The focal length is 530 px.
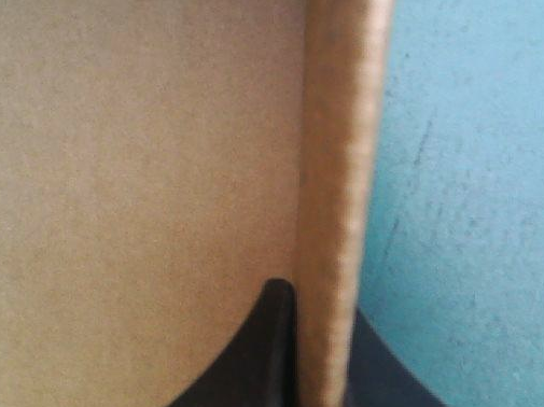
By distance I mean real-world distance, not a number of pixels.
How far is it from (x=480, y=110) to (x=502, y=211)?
0.052m

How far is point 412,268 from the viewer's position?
0.264 m

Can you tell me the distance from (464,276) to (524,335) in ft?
0.123

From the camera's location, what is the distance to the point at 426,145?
0.883 feet

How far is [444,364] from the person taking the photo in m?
0.257

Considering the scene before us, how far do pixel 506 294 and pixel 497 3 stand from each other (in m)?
0.149

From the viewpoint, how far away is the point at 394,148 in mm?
272

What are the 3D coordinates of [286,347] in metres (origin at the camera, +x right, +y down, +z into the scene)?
(0.002, 0.024, 0.092)

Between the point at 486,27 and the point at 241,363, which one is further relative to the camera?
the point at 486,27

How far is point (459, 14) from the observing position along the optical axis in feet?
0.897

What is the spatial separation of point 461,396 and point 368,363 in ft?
0.642

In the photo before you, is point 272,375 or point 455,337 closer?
point 272,375

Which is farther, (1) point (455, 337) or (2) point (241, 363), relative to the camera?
(1) point (455, 337)

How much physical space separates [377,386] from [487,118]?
0.220m

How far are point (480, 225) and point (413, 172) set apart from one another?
1.65 inches

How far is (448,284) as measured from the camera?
26.0 centimetres

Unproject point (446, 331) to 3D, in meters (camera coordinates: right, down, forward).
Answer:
(0.085, 0.062, 0.258)

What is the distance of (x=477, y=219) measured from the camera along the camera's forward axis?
0.854ft

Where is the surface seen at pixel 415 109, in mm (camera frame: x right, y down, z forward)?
(75, -49, 272)

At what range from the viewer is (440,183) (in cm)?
26.6

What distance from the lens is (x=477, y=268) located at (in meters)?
0.258
